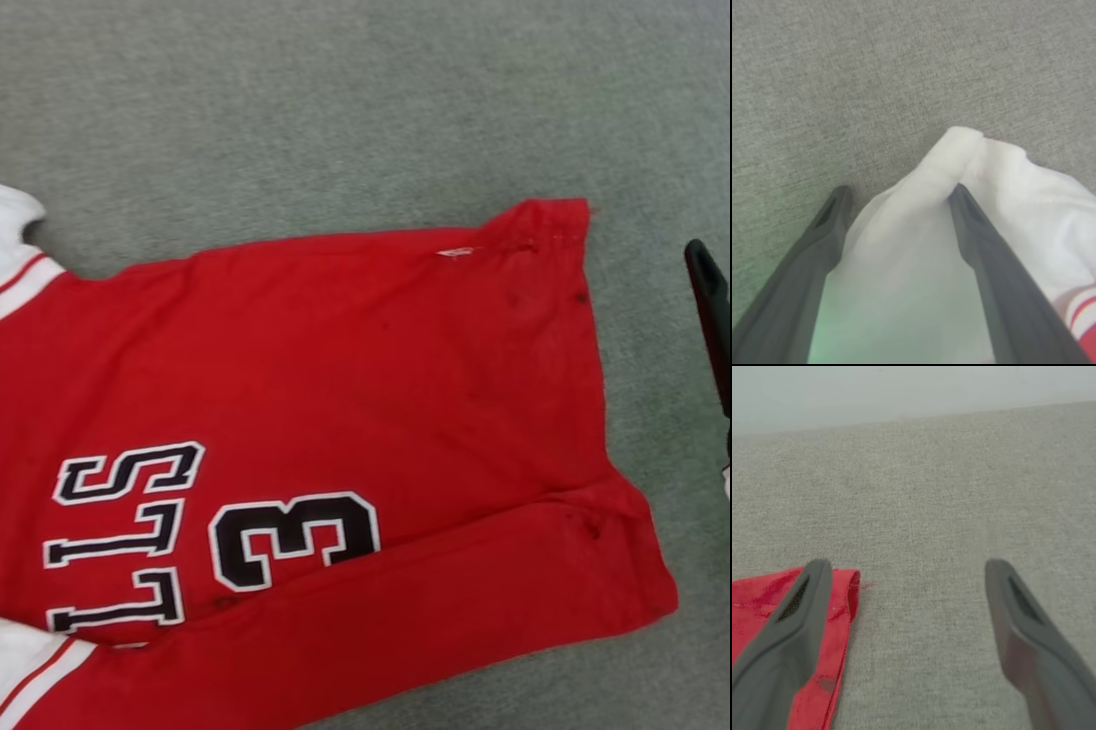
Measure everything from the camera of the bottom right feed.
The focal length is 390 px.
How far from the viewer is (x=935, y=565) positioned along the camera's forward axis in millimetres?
216

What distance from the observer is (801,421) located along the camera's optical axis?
513 mm

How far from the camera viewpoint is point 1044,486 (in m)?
0.258

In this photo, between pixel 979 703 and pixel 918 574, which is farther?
pixel 918 574

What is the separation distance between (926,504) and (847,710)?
13.6 cm

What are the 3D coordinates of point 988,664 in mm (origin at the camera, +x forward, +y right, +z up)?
(176, 34, -53)

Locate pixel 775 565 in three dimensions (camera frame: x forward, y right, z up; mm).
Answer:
(225, -81, -10)

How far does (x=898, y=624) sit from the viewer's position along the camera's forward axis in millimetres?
192

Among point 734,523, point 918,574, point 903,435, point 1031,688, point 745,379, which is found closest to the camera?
point 1031,688

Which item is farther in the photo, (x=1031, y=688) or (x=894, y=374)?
(x=894, y=374)

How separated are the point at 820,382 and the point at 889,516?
0.315 meters

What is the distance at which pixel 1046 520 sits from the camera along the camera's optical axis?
235mm

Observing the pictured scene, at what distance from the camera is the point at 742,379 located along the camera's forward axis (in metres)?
0.472

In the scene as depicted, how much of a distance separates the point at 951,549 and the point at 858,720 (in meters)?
0.104

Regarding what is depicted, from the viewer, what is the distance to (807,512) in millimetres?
257

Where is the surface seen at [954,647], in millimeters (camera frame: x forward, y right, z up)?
(182, 19, -46)

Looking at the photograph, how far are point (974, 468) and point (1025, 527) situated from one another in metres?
0.070

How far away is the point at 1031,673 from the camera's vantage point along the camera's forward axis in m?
0.076

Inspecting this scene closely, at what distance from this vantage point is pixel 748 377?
47.1 centimetres

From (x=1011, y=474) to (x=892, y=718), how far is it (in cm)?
18.0

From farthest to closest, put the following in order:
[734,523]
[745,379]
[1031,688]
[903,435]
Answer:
[745,379] → [903,435] → [734,523] → [1031,688]
